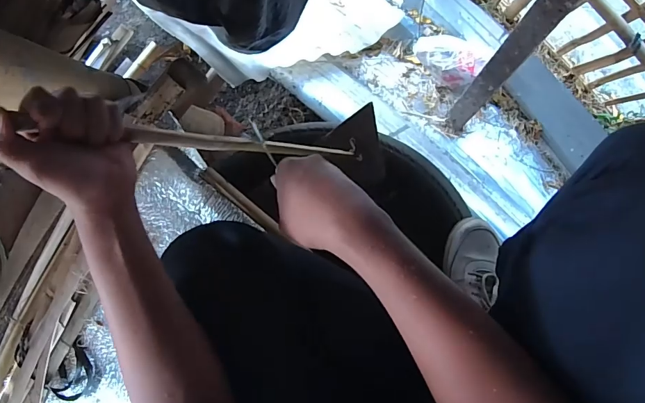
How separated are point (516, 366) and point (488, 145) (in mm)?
879

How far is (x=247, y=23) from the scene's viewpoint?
2.278ft

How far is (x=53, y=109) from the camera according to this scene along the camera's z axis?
0.809 ft

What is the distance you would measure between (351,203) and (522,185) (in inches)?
34.89

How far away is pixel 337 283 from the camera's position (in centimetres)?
41.7

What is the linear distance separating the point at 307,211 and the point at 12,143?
22.7cm

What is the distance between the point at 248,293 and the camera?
401mm

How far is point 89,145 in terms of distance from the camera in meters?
0.273

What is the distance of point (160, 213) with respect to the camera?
1.788ft

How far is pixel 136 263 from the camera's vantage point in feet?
1.025

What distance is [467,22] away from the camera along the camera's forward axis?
1.030 metres

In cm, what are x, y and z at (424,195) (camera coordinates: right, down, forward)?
(17.0, -1.0, 70.0)

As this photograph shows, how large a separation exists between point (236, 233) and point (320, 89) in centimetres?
64.6

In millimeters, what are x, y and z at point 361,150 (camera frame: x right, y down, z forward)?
(61, -79, 663)

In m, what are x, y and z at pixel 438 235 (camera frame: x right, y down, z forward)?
(0.193, 0.056, 0.691)

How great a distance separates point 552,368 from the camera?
0.273m
